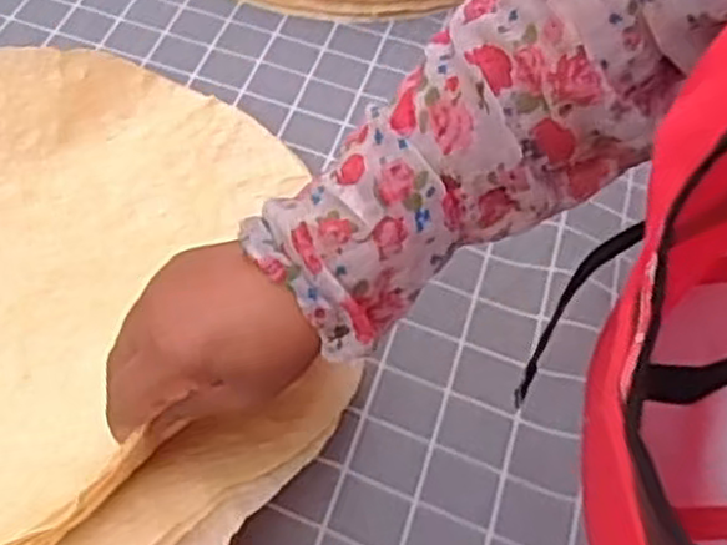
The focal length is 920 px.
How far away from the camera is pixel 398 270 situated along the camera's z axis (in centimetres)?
40.8

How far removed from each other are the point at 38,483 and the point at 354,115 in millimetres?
341

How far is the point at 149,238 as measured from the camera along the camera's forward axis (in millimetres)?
565

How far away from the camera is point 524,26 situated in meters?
0.39

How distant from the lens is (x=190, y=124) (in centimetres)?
61.4

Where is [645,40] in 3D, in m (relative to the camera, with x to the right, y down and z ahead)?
(0.110, -0.093, 0.384)

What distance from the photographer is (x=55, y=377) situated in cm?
50.4

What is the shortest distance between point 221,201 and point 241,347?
0.710 ft

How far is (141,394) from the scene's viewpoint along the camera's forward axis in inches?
15.71

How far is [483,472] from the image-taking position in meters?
0.54

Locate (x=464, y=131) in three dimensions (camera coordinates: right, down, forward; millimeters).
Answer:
(41, -60, 396)

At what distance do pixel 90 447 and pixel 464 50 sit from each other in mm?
270

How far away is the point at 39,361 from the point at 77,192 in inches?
4.77

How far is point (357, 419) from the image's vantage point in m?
0.54

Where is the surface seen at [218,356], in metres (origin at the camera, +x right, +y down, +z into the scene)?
(-0.062, 0.035, 0.392)

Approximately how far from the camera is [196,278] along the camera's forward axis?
41.1 cm

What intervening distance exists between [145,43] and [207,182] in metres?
0.15

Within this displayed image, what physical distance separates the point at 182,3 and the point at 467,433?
1.297ft
